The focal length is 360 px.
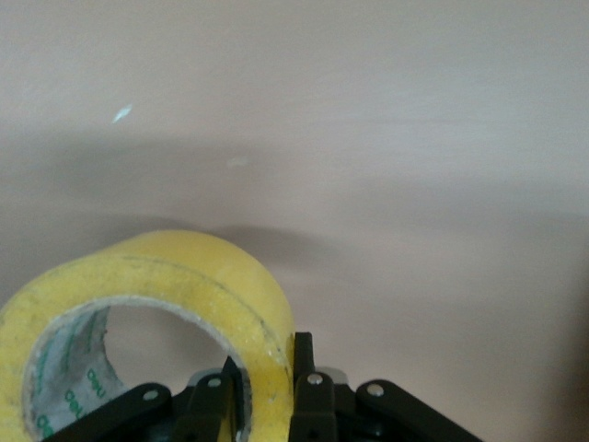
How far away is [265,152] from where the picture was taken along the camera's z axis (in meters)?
0.20

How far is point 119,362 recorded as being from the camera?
21.6 cm

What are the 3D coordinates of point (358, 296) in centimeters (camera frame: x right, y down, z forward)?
(3.8, 4.5, 21.7)

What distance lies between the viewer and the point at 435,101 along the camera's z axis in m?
0.19

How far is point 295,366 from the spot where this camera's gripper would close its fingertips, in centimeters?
3.7

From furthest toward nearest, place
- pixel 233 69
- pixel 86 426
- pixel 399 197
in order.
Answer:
pixel 399 197 > pixel 233 69 > pixel 86 426

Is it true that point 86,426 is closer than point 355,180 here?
Yes

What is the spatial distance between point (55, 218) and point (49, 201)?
0.033ft

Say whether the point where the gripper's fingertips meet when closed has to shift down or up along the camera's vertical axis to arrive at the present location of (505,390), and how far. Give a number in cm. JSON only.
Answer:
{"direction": "down", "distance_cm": 5.3}

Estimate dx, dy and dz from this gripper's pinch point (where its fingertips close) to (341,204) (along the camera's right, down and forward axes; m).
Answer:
(0.037, -0.070, 0.040)

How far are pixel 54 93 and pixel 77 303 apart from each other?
0.13 metres

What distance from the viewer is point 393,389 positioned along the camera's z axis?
4.32 inches

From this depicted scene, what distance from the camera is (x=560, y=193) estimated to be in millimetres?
208

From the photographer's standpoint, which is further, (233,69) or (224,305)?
(233,69)

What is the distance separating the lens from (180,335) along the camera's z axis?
0.705 ft

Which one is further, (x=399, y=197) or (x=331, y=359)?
(x=331, y=359)

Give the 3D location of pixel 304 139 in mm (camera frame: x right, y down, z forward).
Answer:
(4, -45, 195)

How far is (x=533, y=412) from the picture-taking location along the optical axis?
240mm

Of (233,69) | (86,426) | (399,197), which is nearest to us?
(86,426)

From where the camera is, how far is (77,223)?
198 mm

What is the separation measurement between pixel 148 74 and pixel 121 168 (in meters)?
0.05

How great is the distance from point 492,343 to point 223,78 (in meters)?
0.23

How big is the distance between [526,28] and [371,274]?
6.20 inches

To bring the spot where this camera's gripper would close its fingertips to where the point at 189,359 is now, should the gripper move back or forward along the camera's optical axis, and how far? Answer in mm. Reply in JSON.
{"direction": "forward", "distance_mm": 55}

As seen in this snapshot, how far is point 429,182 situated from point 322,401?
0.466ft

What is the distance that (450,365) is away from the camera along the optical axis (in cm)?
23.1

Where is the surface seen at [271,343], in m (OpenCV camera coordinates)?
(-0.008, 0.040, 0.119)
